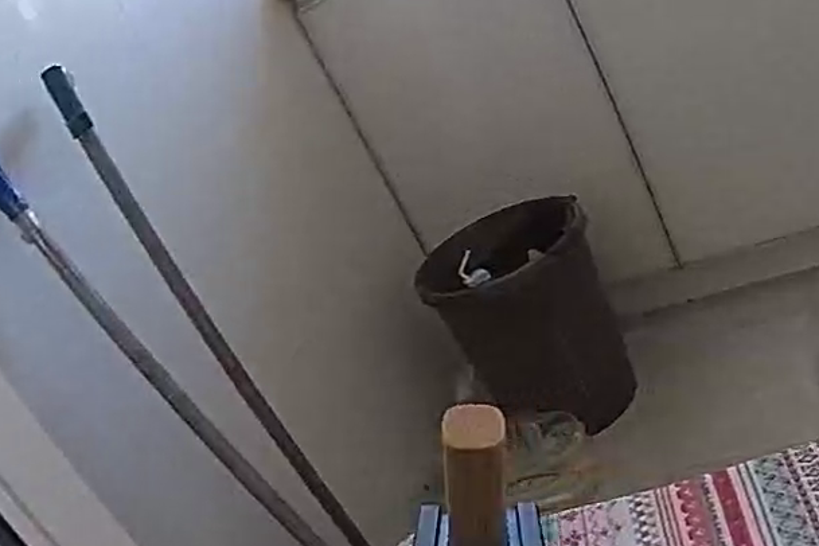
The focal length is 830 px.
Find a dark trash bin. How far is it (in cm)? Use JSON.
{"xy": [534, 331], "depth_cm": 110.2}
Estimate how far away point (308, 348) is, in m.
1.054
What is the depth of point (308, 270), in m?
1.101
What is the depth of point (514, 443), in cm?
113.5
